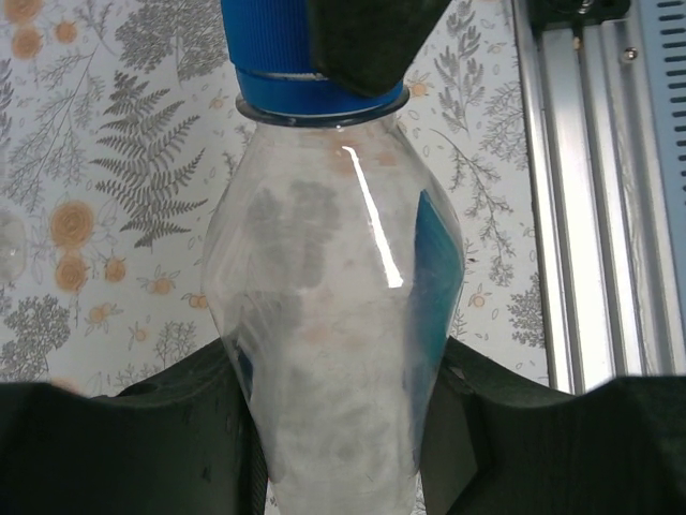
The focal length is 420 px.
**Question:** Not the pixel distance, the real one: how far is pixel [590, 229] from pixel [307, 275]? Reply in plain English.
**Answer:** Approximately 301mm.

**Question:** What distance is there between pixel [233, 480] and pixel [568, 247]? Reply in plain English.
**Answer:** My estimate is 296mm.

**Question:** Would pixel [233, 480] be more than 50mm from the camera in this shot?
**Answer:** yes

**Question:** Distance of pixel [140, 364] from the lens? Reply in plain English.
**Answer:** Roughly 331mm.

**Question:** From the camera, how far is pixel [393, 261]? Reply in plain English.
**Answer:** Close to 74mm.

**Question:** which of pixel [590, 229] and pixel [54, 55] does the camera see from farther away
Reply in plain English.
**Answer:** Pixel [54, 55], by depth.

